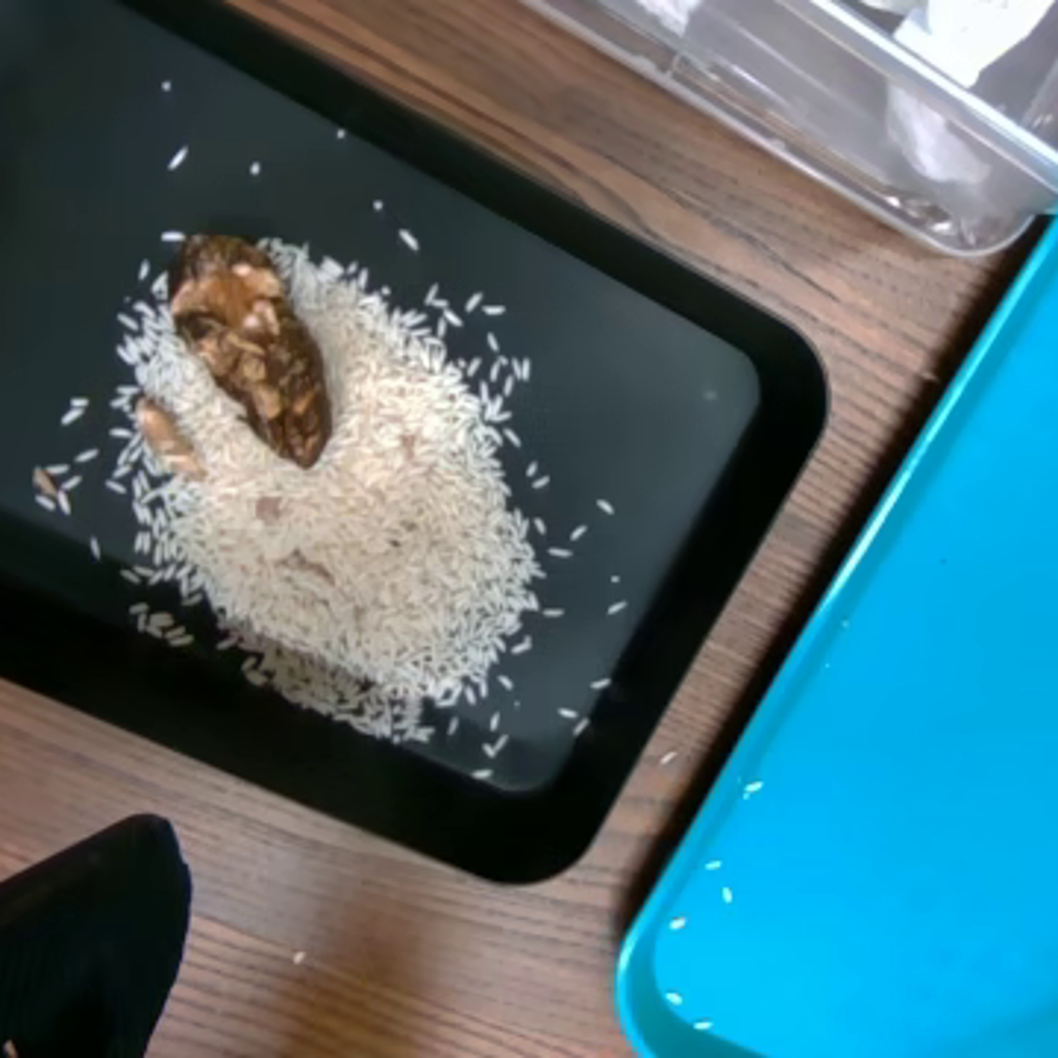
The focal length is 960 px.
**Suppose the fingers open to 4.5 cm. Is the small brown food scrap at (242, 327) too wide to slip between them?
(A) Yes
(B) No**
B

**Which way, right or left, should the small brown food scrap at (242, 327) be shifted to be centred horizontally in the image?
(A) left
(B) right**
B

